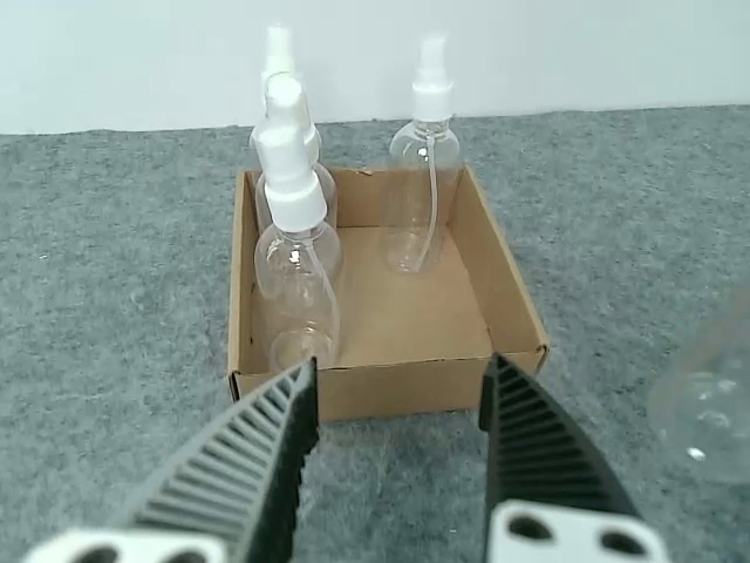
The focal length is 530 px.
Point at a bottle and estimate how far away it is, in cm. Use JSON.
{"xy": [425, 151], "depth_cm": 34.3}
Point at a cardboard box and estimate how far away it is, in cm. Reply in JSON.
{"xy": [420, 334], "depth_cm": 36.5}
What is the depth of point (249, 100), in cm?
54.0
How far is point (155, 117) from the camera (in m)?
0.538
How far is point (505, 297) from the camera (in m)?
0.339
